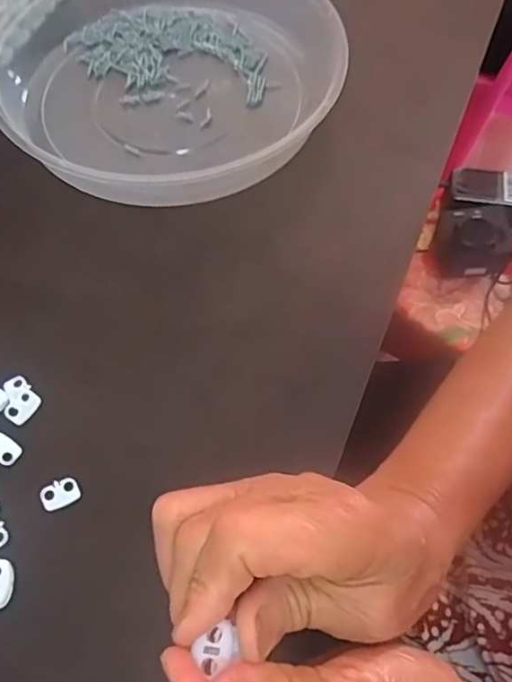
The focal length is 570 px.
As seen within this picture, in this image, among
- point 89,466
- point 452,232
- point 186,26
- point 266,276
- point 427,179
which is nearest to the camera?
point 89,466

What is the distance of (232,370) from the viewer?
12.47 inches

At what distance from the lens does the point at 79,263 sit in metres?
0.36

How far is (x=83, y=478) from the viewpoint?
28.7 cm

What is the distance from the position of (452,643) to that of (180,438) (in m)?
0.19

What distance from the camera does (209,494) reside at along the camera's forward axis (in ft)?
0.70

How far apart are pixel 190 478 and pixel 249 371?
0.07 meters

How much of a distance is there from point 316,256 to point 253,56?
186 mm

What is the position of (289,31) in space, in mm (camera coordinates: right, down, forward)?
(25, -231, 461)

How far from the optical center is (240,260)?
0.35 metres

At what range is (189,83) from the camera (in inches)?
17.36

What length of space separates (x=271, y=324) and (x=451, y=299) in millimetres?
458

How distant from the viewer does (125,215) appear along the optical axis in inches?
14.62

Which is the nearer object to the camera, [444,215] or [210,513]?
[210,513]

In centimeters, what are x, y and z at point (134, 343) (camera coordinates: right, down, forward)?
(-6.9, 0.2, 32.5)

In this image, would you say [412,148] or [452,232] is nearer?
[412,148]

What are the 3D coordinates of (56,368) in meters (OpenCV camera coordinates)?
(-0.113, 0.016, 0.322)

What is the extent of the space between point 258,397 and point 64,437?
0.346ft

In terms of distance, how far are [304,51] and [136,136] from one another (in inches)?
5.54

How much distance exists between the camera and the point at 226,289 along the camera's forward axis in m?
0.34

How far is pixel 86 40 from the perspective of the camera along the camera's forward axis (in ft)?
1.52

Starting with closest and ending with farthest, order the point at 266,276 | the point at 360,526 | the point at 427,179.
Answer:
1. the point at 360,526
2. the point at 266,276
3. the point at 427,179

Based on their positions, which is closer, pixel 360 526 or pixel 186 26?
pixel 360 526
